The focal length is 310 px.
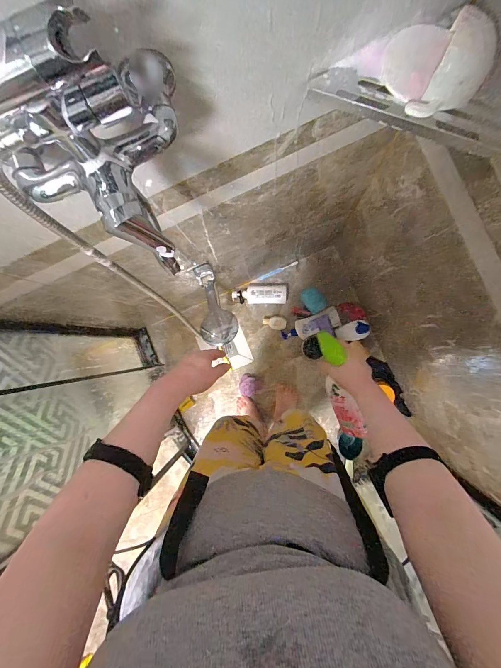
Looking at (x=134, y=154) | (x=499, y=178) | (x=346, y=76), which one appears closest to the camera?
(x=134, y=154)

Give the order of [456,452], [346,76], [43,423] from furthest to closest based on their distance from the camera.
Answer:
[456,452], [43,423], [346,76]

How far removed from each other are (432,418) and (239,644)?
1.152 metres

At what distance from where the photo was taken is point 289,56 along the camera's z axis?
35.8 centimetres

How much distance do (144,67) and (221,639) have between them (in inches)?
19.26

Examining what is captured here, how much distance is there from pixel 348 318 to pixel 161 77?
114.3 cm

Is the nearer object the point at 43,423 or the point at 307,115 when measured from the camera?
the point at 307,115

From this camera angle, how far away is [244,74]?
0.355 meters

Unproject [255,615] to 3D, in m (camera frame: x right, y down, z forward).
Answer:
(0.004, 0.205, 0.225)

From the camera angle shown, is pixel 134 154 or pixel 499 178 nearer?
pixel 134 154

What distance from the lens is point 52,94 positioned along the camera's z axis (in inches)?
8.96

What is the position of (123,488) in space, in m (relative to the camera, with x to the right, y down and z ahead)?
(-0.142, 0.173, 0.344)

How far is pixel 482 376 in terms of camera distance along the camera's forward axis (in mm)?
708

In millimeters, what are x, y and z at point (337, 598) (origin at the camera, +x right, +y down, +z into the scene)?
(66, 199, 231)

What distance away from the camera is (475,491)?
947mm

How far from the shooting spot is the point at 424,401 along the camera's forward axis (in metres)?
1.145

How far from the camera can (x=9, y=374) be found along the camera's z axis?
0.707m

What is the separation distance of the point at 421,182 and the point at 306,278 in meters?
0.752

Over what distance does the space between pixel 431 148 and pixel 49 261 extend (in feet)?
2.413

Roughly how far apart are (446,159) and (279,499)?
628 mm

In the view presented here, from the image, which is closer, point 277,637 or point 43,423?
point 277,637

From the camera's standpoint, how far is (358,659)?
19.3 centimetres

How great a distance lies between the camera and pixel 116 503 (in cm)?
33.1
